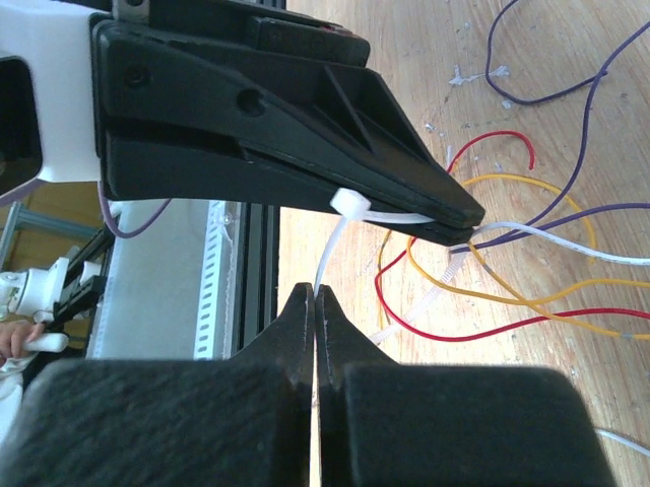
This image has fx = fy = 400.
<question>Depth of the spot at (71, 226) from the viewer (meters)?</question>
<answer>Close to 2.920 m.</answer>
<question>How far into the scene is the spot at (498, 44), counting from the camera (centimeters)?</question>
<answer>24.0 cm from the camera.</answer>
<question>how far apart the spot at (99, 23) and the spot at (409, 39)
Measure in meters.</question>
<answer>0.247 m or so.</answer>
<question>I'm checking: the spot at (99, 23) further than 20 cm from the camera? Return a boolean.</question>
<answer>false</answer>
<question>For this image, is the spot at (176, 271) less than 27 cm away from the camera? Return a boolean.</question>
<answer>false</answer>
